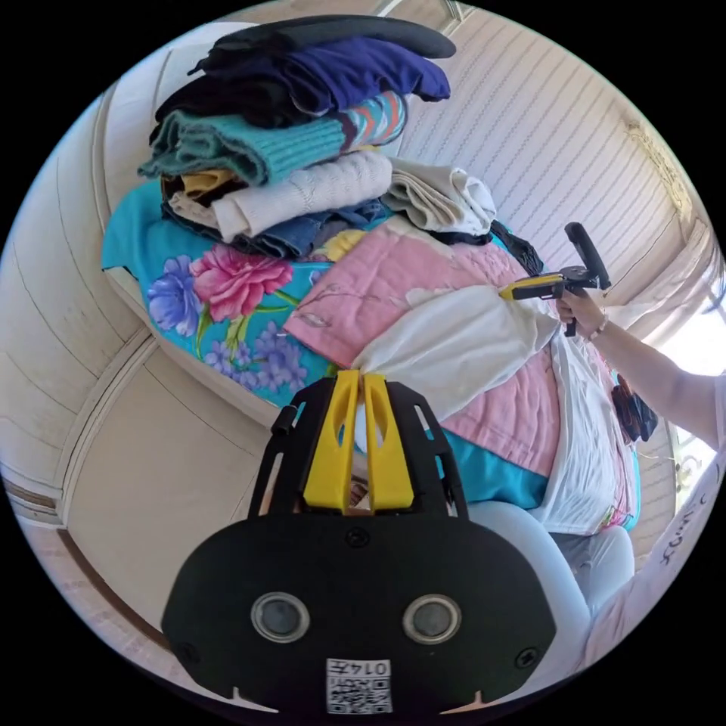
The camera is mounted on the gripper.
which is deeper the surface at column 457, row 228 or the surface at column 515, row 216

surface at column 515, row 216

Depth estimate for the surface at column 205, row 246, please. (Unit: inches) No need to be exact.

9

how far away is the surface at column 206, row 519 from the surface at column 247, row 251
(Unit: inches) No need to be exact.

35

Depth estimate for the surface at column 247, row 251, please. (Unit: inches) No need to be exact.

9

Looking at this photo, would you say the surface at column 206, row 519 is nearer to the camera than the surface at column 212, row 237?

No

Work out how far the surface at column 515, row 216 is from the surface at column 212, row 237. (Unit: inches) No need to be exact.

97

